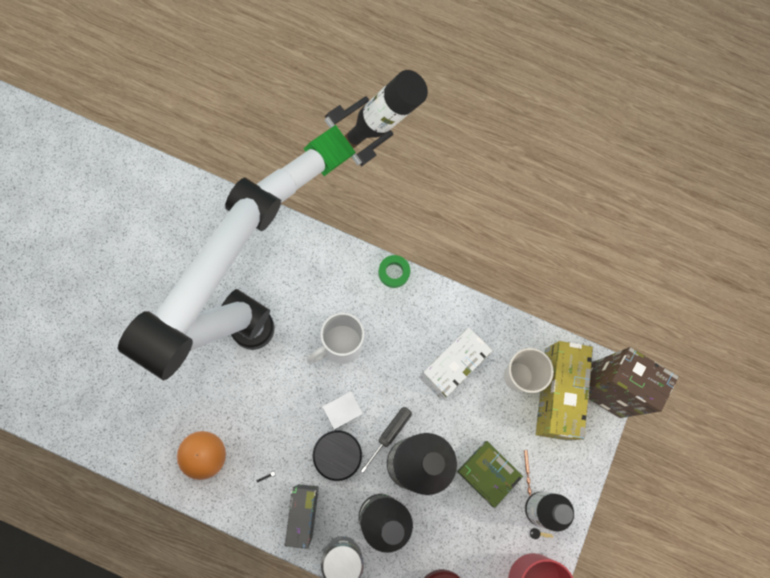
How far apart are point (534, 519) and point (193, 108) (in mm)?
1567

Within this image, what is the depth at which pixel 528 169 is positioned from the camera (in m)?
2.18

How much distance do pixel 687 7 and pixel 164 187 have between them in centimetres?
186.8

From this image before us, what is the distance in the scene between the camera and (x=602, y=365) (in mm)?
1250

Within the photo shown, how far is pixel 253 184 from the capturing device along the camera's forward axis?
1.10 meters

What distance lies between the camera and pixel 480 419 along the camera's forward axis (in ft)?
4.24

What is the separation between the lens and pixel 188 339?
33.61 inches

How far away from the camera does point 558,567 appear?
1.21 meters

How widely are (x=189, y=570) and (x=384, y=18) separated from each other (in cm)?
170.8

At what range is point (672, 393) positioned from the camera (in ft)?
6.72

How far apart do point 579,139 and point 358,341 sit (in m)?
1.25

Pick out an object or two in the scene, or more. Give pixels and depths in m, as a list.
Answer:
- box [455,364]: 1.239 m
- cup [528,371]: 1.315 m

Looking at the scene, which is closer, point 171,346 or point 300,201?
point 171,346

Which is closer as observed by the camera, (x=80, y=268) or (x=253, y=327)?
(x=253, y=327)

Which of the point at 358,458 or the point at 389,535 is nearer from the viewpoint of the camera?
the point at 389,535

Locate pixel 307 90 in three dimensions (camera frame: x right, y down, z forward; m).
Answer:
(-0.236, -0.607, 2.201)

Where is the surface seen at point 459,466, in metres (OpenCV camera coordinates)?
(0.132, 0.313, 1.271)

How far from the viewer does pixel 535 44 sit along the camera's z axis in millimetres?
2287
